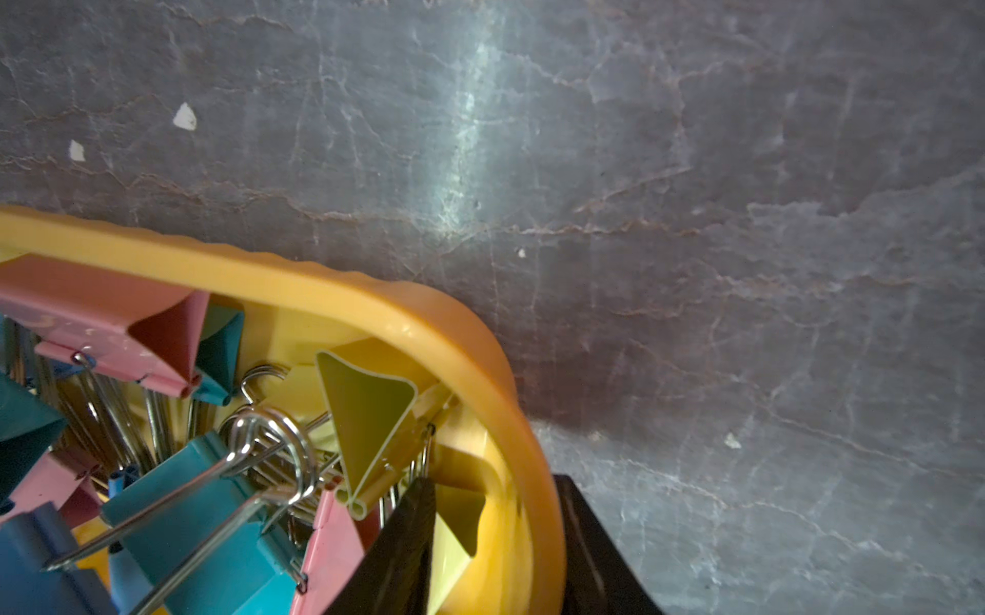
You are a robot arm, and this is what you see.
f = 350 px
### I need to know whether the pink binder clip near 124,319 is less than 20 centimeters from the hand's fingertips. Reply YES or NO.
YES

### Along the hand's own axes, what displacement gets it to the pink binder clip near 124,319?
left by 9.2 centimeters / up by 4.5 centimeters / forward by 1.3 centimeters

